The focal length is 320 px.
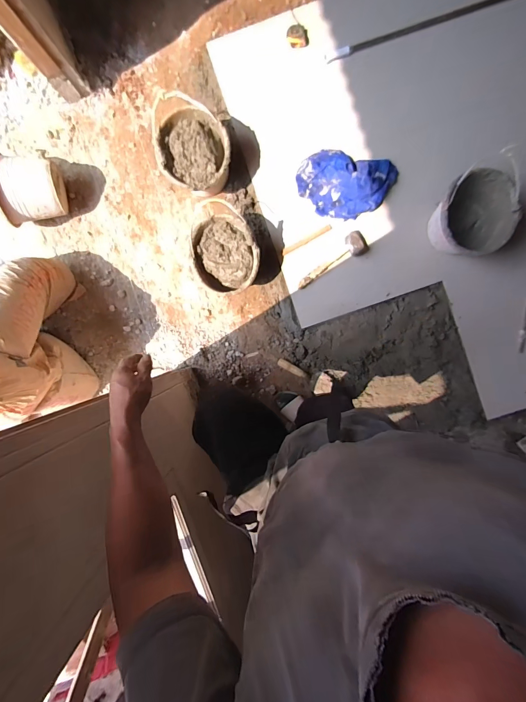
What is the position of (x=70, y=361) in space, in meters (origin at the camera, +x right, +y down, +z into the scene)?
(-0.733, 0.041, 1.222)

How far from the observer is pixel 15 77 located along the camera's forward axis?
1303 mm

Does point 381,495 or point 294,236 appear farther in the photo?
point 294,236

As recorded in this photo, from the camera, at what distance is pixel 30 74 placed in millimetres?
1276

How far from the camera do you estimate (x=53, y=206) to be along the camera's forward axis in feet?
4.067

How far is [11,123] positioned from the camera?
133.2 centimetres

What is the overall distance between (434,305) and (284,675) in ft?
4.426

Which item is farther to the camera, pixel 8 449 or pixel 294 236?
pixel 294 236

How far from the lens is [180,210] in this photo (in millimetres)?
1351

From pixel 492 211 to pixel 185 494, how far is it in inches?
55.72

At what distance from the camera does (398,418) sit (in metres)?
1.305

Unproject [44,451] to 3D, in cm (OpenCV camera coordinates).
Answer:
(-31.0, 14.2, 45.6)

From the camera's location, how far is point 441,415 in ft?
4.292

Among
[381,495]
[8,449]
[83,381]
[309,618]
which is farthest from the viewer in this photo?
[83,381]

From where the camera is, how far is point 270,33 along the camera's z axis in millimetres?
1275

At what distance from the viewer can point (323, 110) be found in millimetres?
1268

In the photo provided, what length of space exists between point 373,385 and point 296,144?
3.344ft

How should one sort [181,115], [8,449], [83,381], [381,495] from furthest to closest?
1. [83,381]
2. [181,115]
3. [8,449]
4. [381,495]

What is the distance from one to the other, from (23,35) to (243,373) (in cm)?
134.1

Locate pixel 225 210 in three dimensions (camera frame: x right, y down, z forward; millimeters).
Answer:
(-153, -581, 1323)

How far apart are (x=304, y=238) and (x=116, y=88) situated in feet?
3.259

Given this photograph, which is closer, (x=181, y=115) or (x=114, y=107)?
(x=181, y=115)

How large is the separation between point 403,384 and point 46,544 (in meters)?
1.252
